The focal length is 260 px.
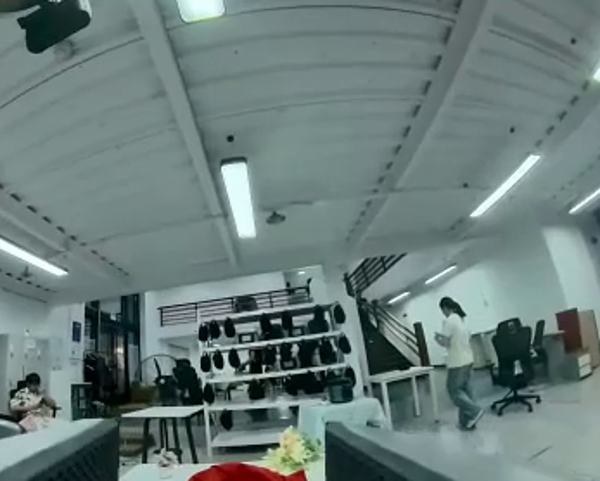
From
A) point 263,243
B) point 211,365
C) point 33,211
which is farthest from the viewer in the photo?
point 263,243

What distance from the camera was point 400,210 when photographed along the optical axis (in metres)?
3.847

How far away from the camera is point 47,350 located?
2.781 m

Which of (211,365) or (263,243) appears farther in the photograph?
(263,243)

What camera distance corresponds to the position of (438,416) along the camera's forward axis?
3.281 metres

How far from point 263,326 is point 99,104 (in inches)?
117.80

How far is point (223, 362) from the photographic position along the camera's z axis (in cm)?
298.7

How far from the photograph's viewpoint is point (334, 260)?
4.416m

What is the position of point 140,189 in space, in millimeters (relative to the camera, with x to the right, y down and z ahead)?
(-1498, -564, 2258)

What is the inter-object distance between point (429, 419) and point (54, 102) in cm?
531.0

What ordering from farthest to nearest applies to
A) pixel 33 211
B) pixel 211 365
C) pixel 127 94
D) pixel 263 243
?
pixel 263 243, pixel 211 365, pixel 33 211, pixel 127 94

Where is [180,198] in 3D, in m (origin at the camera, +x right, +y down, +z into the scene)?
(-1.207, -0.484, 2.564)

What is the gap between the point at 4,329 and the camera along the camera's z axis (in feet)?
7.241

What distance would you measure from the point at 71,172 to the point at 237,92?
5.111 ft

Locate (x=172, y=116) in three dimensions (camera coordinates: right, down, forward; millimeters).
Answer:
(-865, -949, 1732)

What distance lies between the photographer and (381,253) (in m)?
4.489

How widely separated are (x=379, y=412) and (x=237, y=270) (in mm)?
2876

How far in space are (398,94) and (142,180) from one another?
2.310 meters

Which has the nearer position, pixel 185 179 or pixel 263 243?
pixel 185 179

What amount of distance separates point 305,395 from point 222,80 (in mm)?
3566

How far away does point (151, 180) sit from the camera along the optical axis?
2.207 metres

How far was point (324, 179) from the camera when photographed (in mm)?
2934
